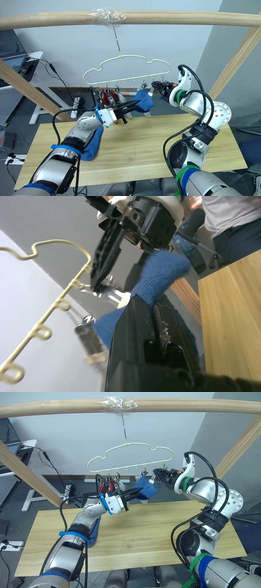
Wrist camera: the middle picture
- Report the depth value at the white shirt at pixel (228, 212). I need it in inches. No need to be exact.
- The camera is 35 in from the white shirt at pixel (228, 212).
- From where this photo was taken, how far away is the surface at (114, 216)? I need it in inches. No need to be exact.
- It's about 6 in away.
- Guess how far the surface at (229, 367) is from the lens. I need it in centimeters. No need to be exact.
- Looks like 29 cm.
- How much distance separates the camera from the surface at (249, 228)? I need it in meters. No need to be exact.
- The surface at (249, 228) sits about 0.87 m away.
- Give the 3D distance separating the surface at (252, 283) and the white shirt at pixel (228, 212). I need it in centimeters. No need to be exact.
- It comes to 74 cm.
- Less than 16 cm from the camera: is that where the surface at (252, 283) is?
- nope
